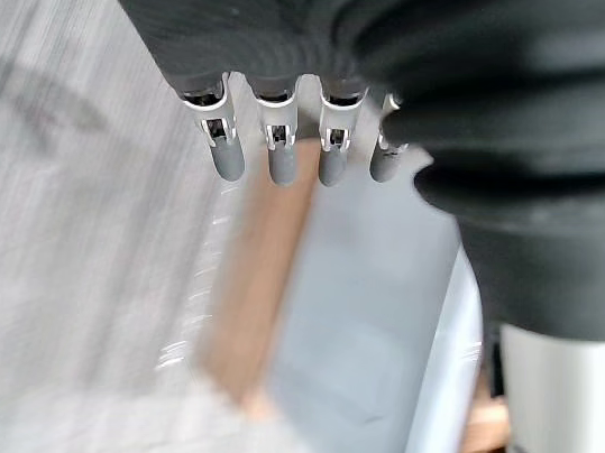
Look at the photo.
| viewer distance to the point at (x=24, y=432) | 48.2 centimetres |
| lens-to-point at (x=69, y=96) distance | 45.3 centimetres |
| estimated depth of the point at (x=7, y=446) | 47.0 centimetres |
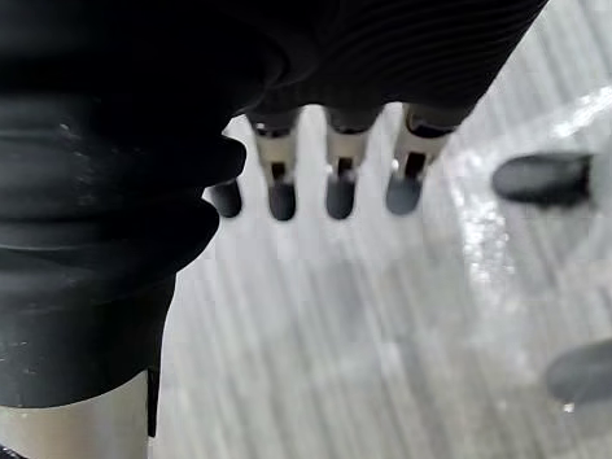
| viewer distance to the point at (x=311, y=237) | 63.1 centimetres |
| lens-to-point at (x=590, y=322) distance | 48.8 centimetres |
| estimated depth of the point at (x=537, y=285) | 51.0 centimetres |
